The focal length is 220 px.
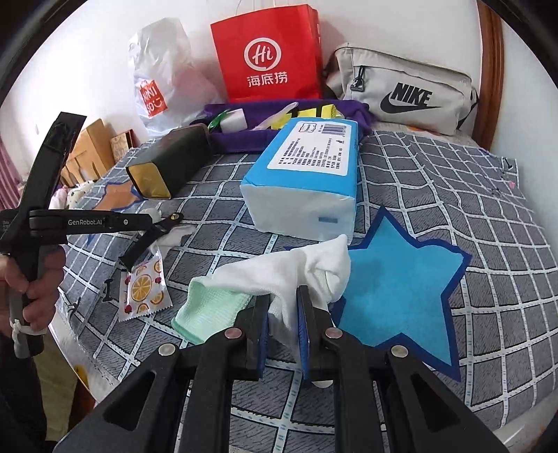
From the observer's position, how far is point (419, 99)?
0.309m

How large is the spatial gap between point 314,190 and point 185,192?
198mm

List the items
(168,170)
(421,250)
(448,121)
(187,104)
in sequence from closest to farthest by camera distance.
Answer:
(421,250) < (168,170) < (448,121) < (187,104)

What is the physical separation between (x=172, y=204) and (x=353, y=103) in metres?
0.386

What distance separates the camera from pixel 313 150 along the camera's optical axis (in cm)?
17.9

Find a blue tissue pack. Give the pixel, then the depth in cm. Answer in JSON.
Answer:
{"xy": [310, 181], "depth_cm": 15.0}

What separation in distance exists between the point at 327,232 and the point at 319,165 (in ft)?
0.178

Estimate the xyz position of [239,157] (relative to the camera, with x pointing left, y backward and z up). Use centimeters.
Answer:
(6.8, -30.8, 12.2)

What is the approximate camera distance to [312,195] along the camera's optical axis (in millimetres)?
149

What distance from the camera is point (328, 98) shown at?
0.422 metres

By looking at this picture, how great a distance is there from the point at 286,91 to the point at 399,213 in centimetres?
38.6

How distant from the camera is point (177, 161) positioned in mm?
254

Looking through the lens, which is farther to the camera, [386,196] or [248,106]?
[248,106]

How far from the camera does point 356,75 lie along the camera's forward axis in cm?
34.4

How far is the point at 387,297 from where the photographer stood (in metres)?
0.138

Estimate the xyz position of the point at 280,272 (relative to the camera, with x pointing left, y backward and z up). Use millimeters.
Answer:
(2, -116, -19)

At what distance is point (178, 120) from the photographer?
0.435 m

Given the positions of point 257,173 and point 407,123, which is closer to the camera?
point 257,173
